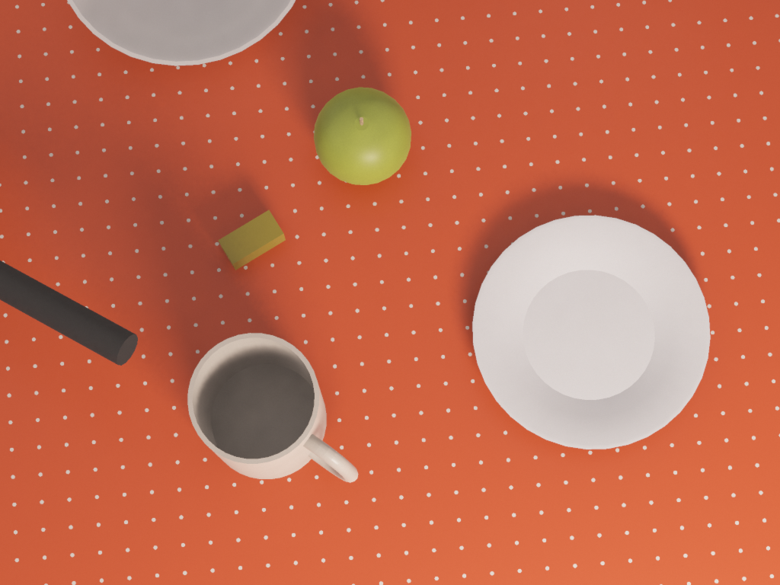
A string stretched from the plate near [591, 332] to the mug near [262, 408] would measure 0.231 m.
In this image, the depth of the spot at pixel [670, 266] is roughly 1.161 m.
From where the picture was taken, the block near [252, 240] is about 1.162 m away.
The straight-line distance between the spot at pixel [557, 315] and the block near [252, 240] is 0.216 m.
